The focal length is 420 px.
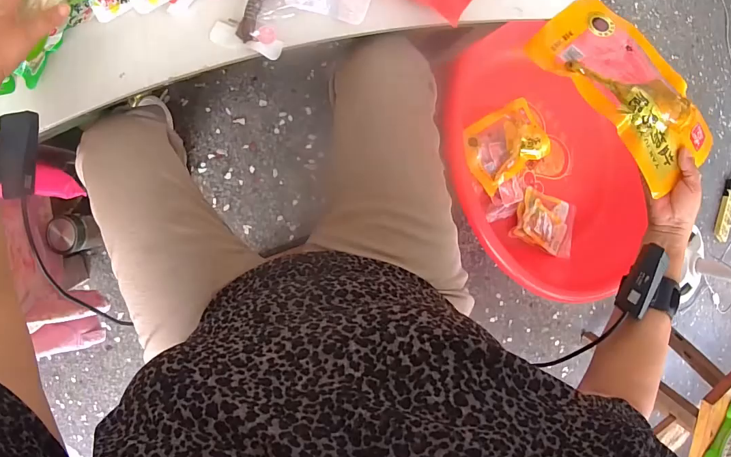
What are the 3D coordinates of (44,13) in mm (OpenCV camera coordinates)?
(-276, -199, 251)

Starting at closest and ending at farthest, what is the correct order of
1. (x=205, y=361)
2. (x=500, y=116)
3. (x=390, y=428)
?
(x=390, y=428) → (x=205, y=361) → (x=500, y=116)

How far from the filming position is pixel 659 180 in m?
0.378

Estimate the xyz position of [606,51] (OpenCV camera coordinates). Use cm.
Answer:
(29.3, -21.3, 40.8)

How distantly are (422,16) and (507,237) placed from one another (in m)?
0.620

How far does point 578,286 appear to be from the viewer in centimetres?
92.2

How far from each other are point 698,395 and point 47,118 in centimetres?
204.4

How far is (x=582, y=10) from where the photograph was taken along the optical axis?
42.0cm

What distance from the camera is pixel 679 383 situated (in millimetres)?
1140

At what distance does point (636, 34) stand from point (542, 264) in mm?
596

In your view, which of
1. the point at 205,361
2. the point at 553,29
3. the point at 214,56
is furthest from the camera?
the point at 553,29

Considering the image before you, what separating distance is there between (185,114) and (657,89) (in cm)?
81.7

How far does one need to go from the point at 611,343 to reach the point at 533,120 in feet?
2.250

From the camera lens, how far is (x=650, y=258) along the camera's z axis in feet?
1.092

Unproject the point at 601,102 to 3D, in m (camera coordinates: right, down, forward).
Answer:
(0.265, -0.141, 0.396)

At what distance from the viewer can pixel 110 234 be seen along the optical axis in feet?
1.226

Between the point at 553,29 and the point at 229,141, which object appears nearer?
the point at 553,29

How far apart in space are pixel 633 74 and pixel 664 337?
294 mm

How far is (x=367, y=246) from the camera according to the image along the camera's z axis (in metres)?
0.434

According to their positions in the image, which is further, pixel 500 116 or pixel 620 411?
pixel 500 116

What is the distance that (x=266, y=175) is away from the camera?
826 millimetres

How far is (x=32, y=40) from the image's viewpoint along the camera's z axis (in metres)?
0.252

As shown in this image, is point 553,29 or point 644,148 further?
point 553,29
